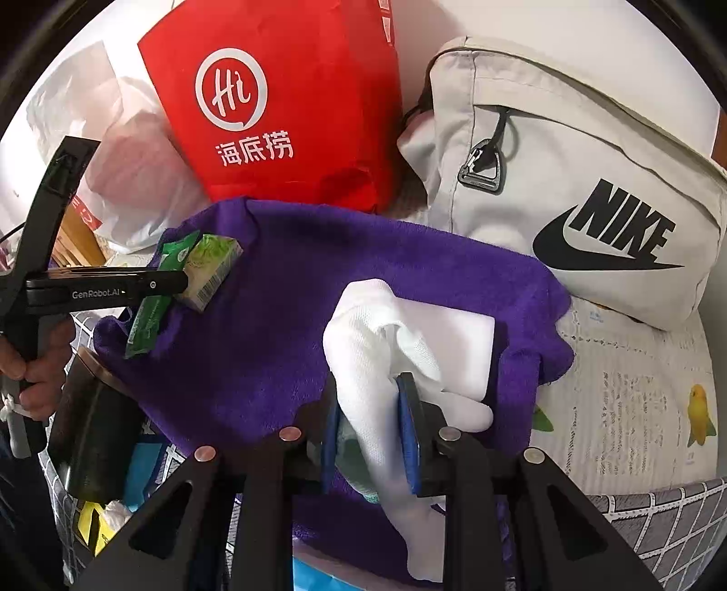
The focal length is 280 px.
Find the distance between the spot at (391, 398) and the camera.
10.0 centimeters.
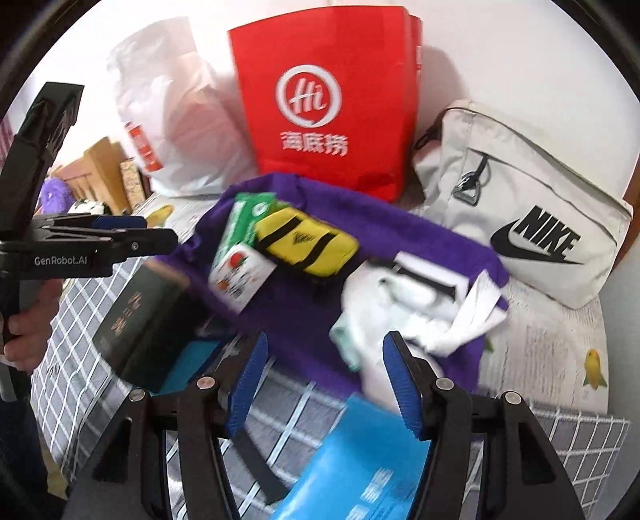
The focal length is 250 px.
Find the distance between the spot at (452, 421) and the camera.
5.5 centimeters.
